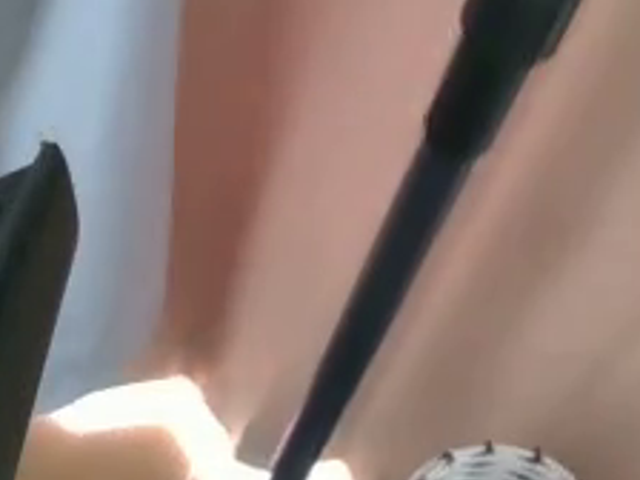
Input: Estimate depth: point x=455, y=147. I need it in metres. Digits only.
Output: 0.290
Input: Checking: how far is point x=198, y=221 from my camera right now (metres)? Digits only.
Output: 0.740
Input: Distance of point x=538, y=115 from the lens (metres)? Digits only.
Output: 0.579
Input: Compute the depth of point x=347, y=244 in camera coordinates. I need it in metres. Digits only.
Output: 0.705
Input: Point x=538, y=115 is how far from point x=455, y=147 (metres)? Digits only.
Output: 0.309
Input: Say how far point x=198, y=221 is from point x=347, y=244. I need it in metres. Digits only.
Output: 0.123
